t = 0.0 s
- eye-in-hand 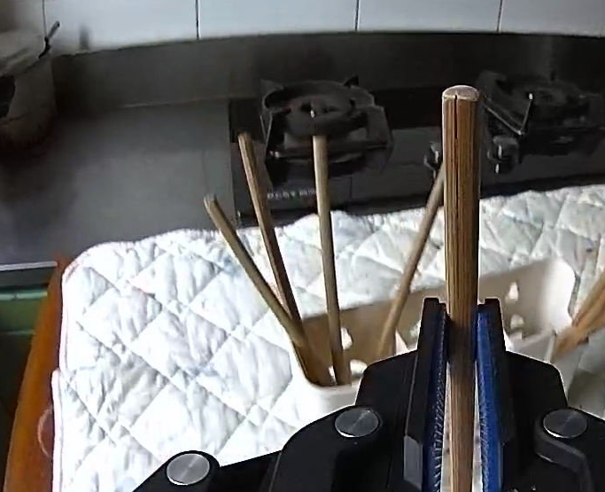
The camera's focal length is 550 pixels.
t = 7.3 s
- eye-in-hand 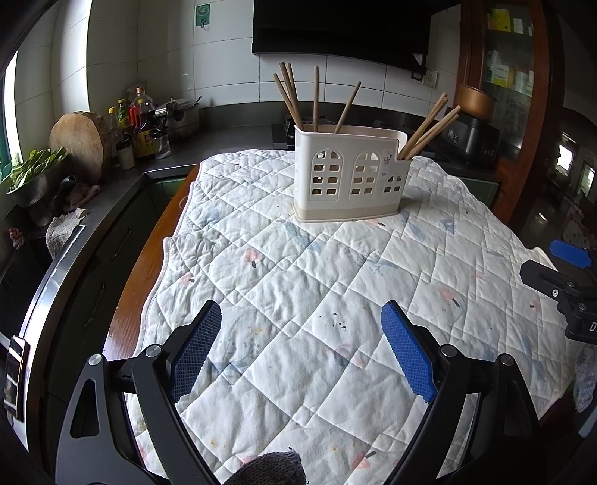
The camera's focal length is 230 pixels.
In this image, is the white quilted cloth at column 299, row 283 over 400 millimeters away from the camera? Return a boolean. false
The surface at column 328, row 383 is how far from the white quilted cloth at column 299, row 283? 124 millimeters
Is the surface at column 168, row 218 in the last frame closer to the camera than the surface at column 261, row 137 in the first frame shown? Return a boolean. true
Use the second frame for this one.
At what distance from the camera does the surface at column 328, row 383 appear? 182 millimeters
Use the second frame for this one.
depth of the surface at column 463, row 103 754 millimeters
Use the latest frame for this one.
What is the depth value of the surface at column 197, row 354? 80 millimeters
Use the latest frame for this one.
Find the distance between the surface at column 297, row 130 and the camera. 297 millimeters
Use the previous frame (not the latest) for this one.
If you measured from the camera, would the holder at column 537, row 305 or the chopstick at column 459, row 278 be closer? the chopstick
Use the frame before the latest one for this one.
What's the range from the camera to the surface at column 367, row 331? 335 millimeters
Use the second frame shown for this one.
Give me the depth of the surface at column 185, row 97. 894 millimeters
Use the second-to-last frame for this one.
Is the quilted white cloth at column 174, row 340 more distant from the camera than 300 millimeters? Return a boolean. true
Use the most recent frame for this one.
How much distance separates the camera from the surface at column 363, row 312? 242 millimeters
